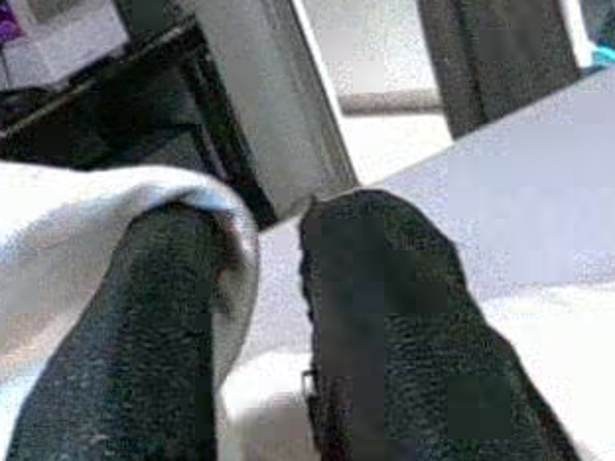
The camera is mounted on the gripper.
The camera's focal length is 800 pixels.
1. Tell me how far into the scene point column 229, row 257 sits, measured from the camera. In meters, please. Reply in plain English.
Measured from the camera, point column 229, row 257 is 0.091 m away.
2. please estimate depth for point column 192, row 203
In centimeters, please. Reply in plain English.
Point column 192, row 203 has a depth from the camera of 9.0 cm.
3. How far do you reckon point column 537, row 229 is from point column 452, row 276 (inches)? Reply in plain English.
As the crow flies, point column 537, row 229 to point column 452, row 276 is 16.7 in.
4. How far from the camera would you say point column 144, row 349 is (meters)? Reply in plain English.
The depth of point column 144, row 349 is 0.066 m.
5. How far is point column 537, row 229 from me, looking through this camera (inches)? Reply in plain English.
From the viewpoint of this photo, point column 537, row 229 is 19.4 in away.
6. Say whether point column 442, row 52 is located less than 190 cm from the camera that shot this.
Yes.
